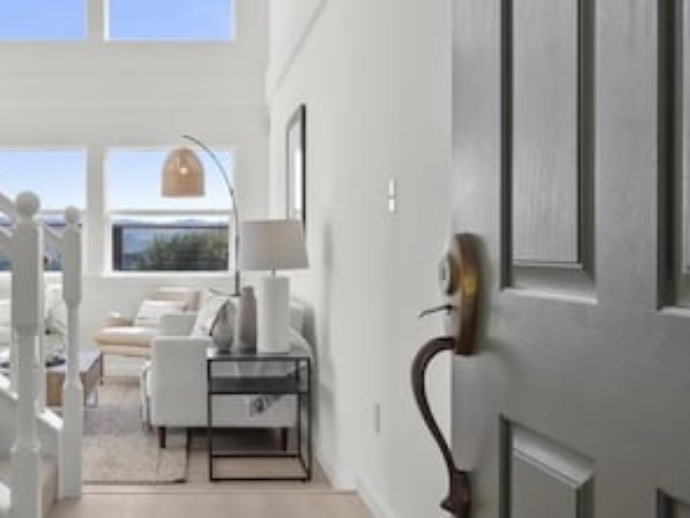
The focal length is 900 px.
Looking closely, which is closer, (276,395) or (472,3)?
(472,3)

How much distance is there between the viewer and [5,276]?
7804 millimetres

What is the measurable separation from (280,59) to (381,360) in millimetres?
3912

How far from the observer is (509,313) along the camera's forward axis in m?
1.07

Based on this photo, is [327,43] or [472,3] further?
[327,43]

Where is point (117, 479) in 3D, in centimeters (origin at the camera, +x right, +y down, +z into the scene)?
(-118, 115, 456)

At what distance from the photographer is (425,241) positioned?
2.80 meters

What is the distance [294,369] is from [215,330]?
65cm

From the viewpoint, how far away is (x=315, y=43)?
5200 mm

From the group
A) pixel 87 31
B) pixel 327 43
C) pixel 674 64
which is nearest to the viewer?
pixel 674 64

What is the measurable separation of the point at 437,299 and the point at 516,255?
1.57 meters

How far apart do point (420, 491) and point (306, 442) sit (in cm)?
258

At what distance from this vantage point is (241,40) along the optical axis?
331 inches

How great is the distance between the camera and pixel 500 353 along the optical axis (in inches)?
43.0

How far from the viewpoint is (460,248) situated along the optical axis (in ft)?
3.89

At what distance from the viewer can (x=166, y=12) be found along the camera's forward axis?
27.4ft

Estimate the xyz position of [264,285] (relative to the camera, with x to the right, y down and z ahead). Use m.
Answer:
(-0.44, 0.15, 4.86)

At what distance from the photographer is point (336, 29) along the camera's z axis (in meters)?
4.47

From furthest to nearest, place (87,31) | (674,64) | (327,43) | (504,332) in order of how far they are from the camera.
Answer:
1. (87,31)
2. (327,43)
3. (504,332)
4. (674,64)

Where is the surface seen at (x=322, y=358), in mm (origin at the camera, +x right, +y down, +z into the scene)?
(-132, 545, 4989)

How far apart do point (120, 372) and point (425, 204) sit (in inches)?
225

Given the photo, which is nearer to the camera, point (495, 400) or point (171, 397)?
point (495, 400)

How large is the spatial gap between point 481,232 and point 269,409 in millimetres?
4080
